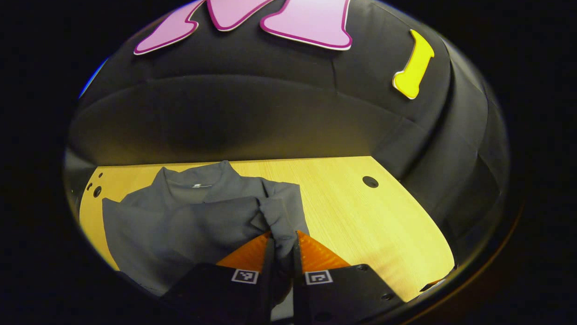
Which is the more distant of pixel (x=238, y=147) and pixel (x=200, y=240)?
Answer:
Pixel (x=238, y=147).
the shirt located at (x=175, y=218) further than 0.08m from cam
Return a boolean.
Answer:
True
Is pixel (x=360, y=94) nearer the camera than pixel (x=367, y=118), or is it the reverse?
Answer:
Pixel (x=360, y=94).
